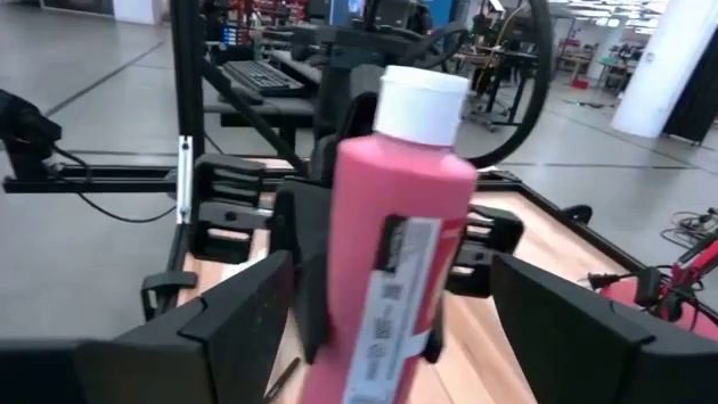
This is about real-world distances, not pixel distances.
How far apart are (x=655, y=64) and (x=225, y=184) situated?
681.5cm

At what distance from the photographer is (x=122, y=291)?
1.52 meters

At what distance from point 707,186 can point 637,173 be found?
761 millimetres

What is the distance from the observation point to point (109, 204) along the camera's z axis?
205.5 cm

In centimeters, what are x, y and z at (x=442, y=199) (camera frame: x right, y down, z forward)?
(2.5, -0.1, 11.0)

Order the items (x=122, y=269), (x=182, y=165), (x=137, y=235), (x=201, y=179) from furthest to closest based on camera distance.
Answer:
(x=137, y=235)
(x=122, y=269)
(x=182, y=165)
(x=201, y=179)

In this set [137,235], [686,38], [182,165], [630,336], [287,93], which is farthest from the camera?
[686,38]

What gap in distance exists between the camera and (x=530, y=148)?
4.43 m

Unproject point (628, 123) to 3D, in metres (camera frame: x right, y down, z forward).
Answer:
(4.066, -1.188, 5.566)

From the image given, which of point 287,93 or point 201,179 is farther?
point 287,93

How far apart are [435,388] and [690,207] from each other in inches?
171.26

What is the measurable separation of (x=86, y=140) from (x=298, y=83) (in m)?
2.52

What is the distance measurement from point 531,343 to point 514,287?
13 mm

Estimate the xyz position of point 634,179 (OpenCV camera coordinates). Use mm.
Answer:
(2983, -248, 3995)

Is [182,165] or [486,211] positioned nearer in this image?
[486,211]

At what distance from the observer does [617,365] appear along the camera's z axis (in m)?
0.06

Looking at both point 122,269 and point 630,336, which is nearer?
point 630,336

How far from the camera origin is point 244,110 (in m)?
0.63

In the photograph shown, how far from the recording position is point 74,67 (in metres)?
4.28

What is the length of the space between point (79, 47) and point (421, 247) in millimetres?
6539

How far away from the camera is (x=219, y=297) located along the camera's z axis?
0.07 meters

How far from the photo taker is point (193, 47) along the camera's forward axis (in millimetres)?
569

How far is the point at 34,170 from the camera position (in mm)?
586
